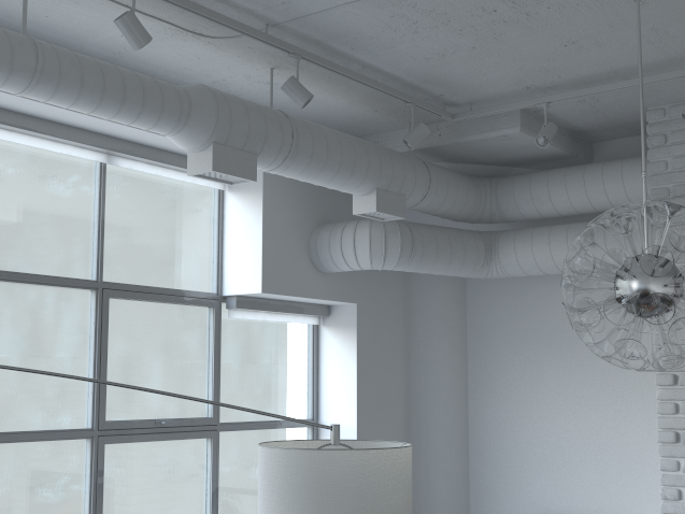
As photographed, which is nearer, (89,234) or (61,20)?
(61,20)

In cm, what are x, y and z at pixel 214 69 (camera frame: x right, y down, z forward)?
(-65, -96, 486)

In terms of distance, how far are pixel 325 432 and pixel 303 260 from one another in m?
1.24

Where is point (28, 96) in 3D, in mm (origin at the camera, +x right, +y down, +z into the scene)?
(-1214, -621, 3679)

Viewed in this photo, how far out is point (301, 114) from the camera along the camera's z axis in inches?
224

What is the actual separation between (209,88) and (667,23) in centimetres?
206

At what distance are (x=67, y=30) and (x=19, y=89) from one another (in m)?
0.82

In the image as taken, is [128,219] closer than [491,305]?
No

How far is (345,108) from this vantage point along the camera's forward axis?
5546mm

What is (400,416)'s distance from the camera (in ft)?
21.6

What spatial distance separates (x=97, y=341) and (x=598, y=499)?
3.30m

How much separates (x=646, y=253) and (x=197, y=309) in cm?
2442

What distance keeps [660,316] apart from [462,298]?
155 inches

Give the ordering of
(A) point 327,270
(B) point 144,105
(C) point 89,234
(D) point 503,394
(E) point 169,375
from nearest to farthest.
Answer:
(B) point 144,105
(A) point 327,270
(D) point 503,394
(C) point 89,234
(E) point 169,375

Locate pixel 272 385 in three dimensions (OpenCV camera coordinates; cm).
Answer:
(-209, 385, 2846)

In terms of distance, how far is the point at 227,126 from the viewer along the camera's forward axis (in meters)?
4.35

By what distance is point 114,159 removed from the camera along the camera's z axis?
5.14 m

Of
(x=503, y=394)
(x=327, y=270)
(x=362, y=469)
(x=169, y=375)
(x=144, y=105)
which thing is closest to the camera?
(x=362, y=469)

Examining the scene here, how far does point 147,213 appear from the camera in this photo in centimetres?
2629

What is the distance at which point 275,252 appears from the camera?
567 cm

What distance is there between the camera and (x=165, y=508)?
24999 mm

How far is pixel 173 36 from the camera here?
440 cm

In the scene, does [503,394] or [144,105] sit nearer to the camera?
[144,105]
